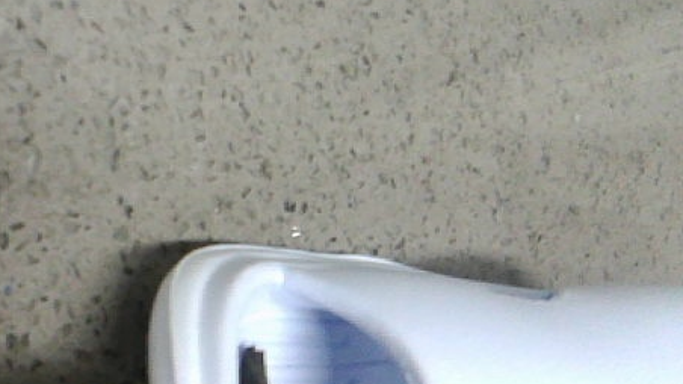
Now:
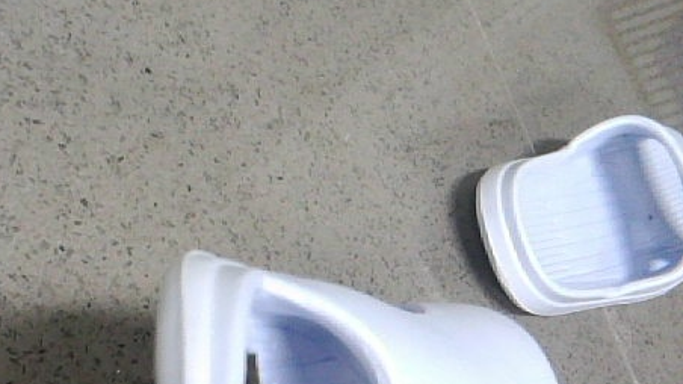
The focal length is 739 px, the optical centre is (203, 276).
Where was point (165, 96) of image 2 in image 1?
[588, 156]
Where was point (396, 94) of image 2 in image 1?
out of view
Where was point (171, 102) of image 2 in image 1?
[591, 166]
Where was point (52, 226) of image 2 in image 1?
hidden
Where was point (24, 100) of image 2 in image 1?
[469, 137]
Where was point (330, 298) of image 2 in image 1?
moved
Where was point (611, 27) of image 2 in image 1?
out of view
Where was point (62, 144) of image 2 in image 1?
[494, 207]
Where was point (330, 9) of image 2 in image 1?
out of view
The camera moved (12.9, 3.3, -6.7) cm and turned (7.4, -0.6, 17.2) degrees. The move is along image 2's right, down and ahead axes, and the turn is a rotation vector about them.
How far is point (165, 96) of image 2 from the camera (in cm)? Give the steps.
Same point in image 1: (588, 156)
Lens distortion: small
Without the rotation = (588, 156) rotated by (-7.4, 0.6, -17.2) degrees = (551, 143)
Parallax in x = 551 − 165 = 386 px
Pixels from centre = 551 − 203 = 348 px
Depth = (focal length × move right − pixels from centre × move ahead) ÷ parallax = (739 × 12.9 − 348 × (-6.7)) ÷ 386 = (9533.1 − (-2331.6)) ÷ 386 = 11864.7 ÷ 386 = 30.7 cm
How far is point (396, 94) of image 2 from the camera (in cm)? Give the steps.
Same point in image 1: out of view, so can't triangulate
Depth by eye ≈ 39.8 cm
